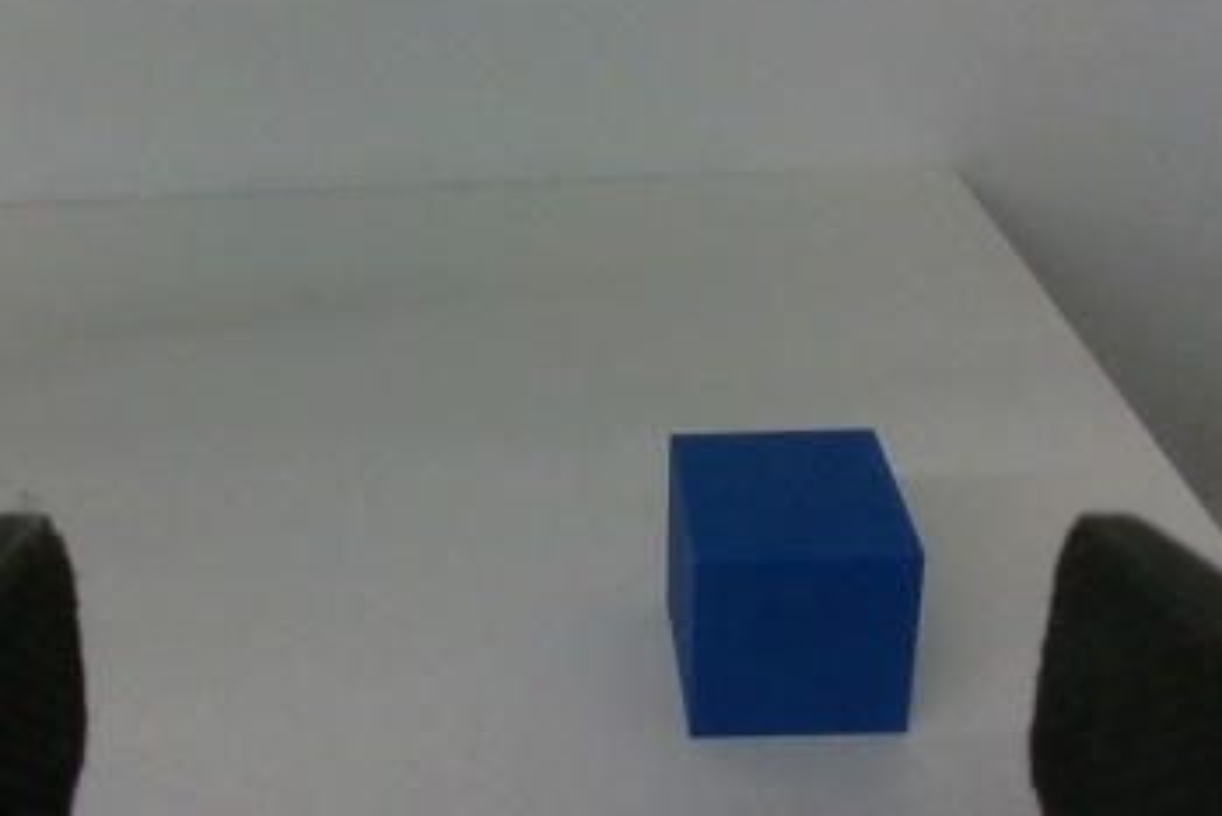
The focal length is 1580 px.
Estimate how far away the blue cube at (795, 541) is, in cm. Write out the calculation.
True span ≈ 6.8 cm
Edge pixels: (793, 433), (800, 734)
Span in the image = √((800 − 793)² + (734 − 433)²) = 301 px
Distance from the camera = focal length × true span ÷ span in the image = 1580 × 6.8 ÷ 301 = 35.7 cm
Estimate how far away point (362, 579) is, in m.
0.424
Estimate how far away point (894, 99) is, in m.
0.648
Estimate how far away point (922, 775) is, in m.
0.352
